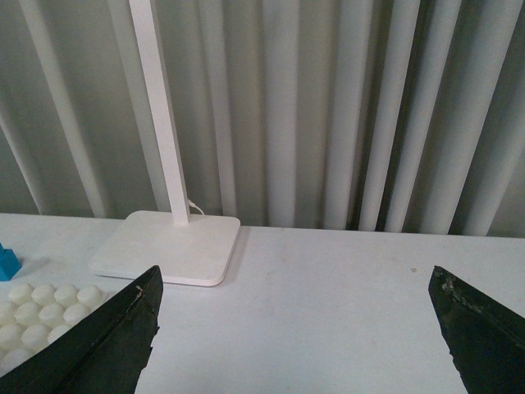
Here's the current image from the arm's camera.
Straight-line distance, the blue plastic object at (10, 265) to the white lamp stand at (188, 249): 247 mm.
